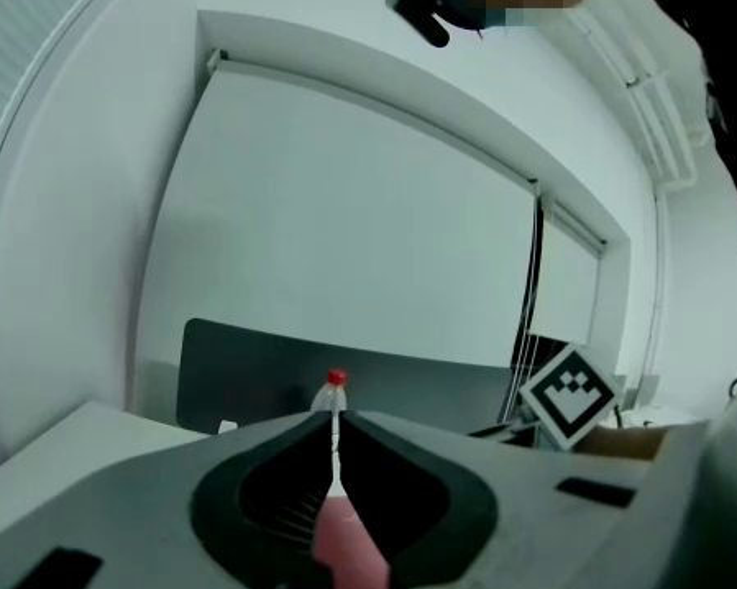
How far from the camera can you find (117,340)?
43.3cm

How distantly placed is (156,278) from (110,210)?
200 millimetres

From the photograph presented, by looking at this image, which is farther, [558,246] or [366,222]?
[558,246]

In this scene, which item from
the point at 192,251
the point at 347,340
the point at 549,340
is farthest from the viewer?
the point at 549,340

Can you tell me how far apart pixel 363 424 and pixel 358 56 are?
852mm

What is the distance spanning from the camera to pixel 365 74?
597 millimetres

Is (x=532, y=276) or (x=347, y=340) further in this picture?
(x=532, y=276)

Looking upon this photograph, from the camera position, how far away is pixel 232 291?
0.55 metres

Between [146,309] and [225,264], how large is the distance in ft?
0.79

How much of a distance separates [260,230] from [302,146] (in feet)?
0.88

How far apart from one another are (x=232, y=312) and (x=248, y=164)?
392 mm

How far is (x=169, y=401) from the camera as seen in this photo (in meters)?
0.50

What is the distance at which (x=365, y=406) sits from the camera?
0.48 m

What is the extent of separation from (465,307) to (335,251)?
0.47m

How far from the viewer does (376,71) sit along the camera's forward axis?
23.00 inches

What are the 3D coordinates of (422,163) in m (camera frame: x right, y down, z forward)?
(0.183, -0.418, 0.737)

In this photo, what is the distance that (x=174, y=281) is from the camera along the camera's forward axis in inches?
19.60

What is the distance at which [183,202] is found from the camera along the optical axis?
0.49 m

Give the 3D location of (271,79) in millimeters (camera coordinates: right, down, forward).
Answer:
(-270, -648, 553)

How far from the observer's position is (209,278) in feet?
1.74

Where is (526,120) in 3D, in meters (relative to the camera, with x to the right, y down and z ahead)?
(0.594, -0.615, 0.722)

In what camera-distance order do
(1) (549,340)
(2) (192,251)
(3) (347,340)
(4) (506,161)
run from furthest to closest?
(1) (549,340), (4) (506,161), (3) (347,340), (2) (192,251)

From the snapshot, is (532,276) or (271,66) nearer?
(271,66)
